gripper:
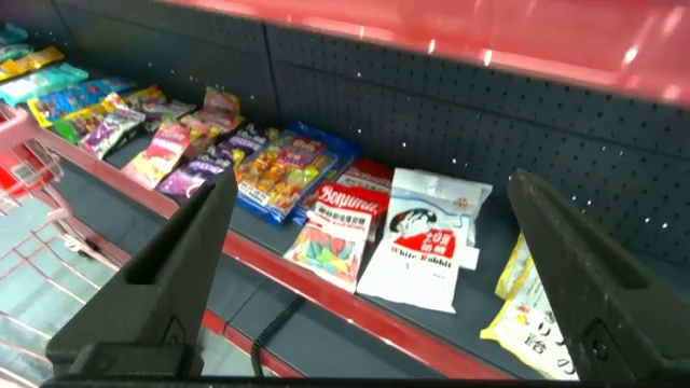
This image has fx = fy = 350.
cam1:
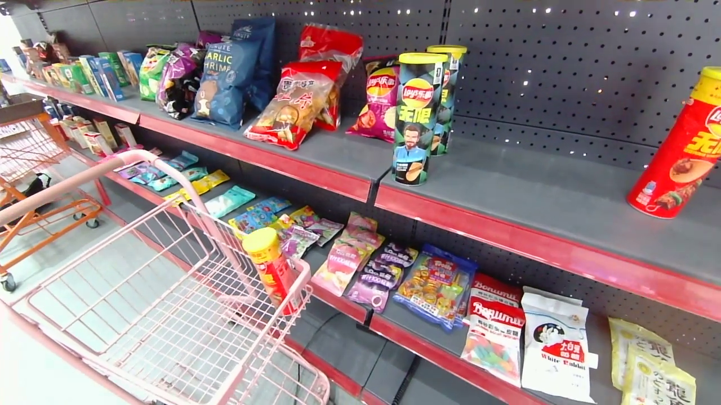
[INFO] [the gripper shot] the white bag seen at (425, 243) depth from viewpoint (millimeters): 537
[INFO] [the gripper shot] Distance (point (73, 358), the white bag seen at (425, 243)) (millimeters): 504
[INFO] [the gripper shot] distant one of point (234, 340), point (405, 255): point (234, 340)
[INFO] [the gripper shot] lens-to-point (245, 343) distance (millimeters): 899
